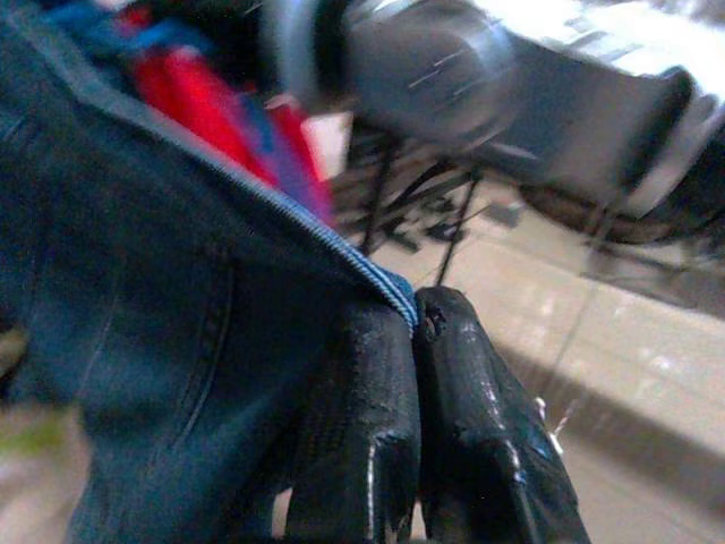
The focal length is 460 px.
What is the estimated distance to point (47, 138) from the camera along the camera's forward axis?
0.581 ft

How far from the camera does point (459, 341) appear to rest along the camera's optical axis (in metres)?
0.07

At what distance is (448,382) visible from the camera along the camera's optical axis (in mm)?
68

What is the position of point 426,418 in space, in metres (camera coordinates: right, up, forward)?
(0.009, -0.022, 0.070)

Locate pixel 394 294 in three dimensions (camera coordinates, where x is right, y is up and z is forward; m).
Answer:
(0.005, -0.004, 0.080)

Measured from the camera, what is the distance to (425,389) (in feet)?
0.23

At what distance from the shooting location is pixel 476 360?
0.07 m

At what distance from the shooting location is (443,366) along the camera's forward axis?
6.9 centimetres

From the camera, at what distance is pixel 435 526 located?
6.6cm

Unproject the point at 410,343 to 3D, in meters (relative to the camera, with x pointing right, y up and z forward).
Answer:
(0.007, -0.011, 0.071)

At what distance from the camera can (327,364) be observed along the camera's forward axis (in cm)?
6.6

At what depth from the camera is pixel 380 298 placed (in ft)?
0.26
